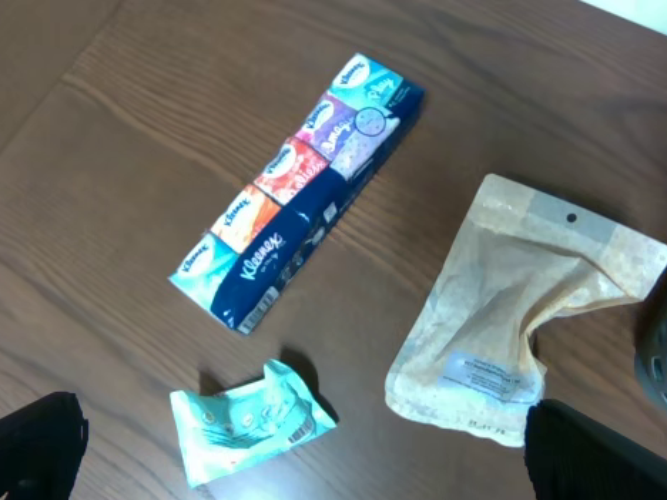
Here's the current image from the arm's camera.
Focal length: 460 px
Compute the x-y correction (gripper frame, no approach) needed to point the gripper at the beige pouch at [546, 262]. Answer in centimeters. right by 19.7cm, down by 9.6cm
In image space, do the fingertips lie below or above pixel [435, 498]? above
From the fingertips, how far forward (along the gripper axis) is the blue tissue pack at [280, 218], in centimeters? 28.8cm
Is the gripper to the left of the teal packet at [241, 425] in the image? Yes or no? no
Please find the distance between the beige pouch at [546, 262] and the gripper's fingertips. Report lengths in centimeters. 34.2cm
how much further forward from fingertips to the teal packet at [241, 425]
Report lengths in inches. 8.2in
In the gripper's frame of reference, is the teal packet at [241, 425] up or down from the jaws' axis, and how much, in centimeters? down by 21.8cm
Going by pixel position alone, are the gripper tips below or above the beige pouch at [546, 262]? below
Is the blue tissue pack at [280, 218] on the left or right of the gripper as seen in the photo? left
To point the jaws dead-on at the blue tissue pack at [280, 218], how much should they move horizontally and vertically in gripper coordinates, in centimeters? left by 2.0cm, down by 6.8cm
